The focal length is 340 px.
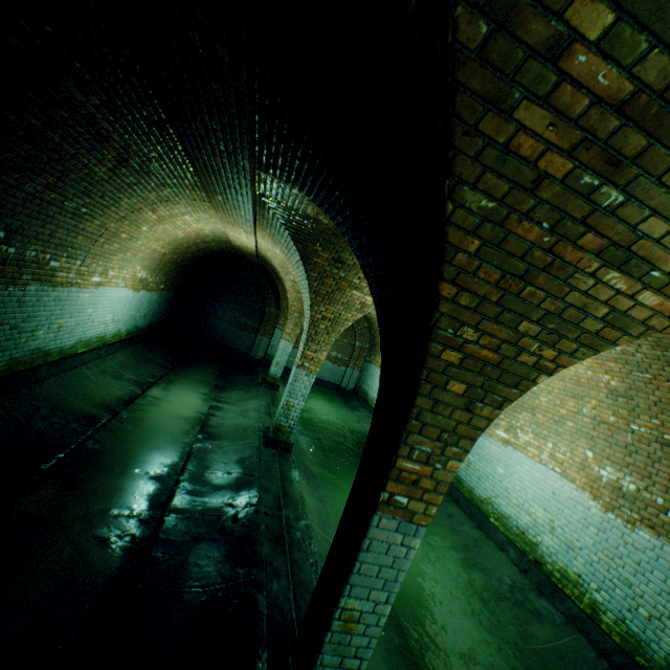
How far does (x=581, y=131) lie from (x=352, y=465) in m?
9.20

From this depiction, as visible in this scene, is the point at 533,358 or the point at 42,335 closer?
the point at 533,358

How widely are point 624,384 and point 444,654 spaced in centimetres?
463

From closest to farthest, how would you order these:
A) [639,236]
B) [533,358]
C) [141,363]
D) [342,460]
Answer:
[639,236] < [533,358] < [342,460] < [141,363]

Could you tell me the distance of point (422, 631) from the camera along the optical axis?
4.54m

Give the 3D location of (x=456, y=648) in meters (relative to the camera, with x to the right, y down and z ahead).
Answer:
(1.63, 4.20, 4.49)

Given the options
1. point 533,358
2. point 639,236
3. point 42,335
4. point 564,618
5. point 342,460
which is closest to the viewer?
point 639,236

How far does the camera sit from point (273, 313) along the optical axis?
16547mm

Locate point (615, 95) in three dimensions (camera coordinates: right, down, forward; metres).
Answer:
(1.00, -0.86, 1.20)

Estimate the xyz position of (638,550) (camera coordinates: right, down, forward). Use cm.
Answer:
(441, 313, 488)

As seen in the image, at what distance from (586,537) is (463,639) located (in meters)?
2.67

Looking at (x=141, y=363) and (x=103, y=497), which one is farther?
(x=141, y=363)

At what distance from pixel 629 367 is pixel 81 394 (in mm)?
9809

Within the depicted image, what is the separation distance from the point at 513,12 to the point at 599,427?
6702 mm

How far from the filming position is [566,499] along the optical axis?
19.7 ft

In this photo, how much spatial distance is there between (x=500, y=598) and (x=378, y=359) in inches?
433

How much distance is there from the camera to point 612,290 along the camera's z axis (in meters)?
1.86

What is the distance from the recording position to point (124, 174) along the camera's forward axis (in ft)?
16.3

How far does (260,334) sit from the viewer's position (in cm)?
1669

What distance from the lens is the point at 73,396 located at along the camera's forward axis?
6660mm

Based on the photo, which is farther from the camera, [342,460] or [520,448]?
[342,460]

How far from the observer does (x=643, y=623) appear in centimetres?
457

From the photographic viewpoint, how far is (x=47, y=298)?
5770 millimetres
